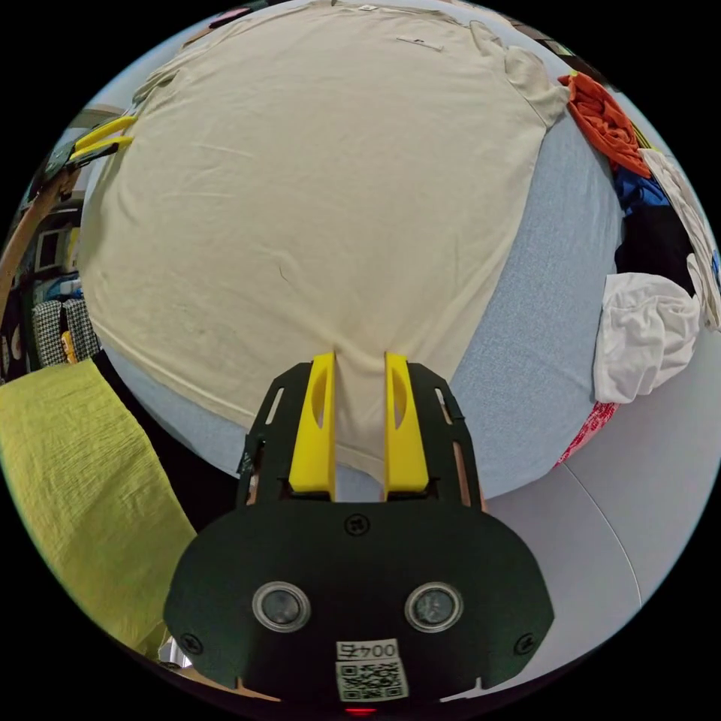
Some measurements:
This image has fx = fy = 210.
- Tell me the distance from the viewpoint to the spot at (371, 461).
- 0.277m
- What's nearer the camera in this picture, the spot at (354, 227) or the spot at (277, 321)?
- the spot at (354, 227)
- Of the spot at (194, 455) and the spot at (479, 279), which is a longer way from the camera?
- the spot at (194, 455)
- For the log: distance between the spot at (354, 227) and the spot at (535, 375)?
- 0.296m
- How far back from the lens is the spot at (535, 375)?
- 0.237m
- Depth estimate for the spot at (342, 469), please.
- 0.288m
